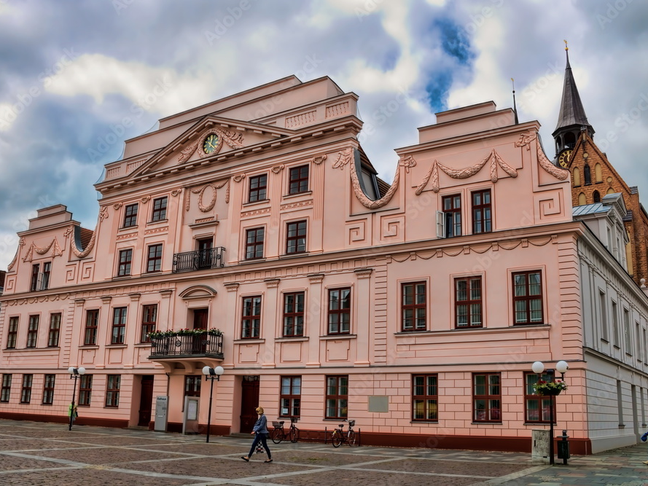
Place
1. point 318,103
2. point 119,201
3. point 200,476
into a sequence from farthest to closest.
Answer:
point 119,201 → point 318,103 → point 200,476

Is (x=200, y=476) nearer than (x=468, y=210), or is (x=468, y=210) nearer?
(x=200, y=476)

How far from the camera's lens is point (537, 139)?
26.1 metres

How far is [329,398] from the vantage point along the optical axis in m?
28.7

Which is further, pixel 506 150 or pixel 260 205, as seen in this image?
pixel 260 205

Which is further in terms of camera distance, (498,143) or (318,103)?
(318,103)

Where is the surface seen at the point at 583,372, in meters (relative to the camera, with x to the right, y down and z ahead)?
(9.29, 4.65, 23.22)

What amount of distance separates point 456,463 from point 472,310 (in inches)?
307

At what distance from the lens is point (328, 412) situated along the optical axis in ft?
93.8

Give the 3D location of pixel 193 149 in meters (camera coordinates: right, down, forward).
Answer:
(-7.45, -5.37, 36.91)

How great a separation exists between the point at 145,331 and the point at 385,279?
15.2 meters

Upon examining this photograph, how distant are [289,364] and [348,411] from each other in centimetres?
380

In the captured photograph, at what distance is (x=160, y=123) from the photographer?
39.9 meters

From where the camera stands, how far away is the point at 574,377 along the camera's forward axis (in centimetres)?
2324

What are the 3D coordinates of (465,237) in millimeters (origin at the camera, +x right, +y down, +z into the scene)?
(5764, -208, 26414)

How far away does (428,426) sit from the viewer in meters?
25.8

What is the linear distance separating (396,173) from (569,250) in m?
8.52

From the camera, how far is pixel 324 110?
1253 inches

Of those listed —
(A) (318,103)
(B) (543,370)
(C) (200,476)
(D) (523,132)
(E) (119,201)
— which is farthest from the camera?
(E) (119,201)

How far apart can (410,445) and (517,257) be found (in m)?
8.62

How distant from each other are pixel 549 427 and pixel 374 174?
1560 cm

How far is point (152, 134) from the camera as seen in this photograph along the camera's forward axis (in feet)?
130

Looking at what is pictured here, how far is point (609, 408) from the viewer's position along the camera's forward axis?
26.7 metres
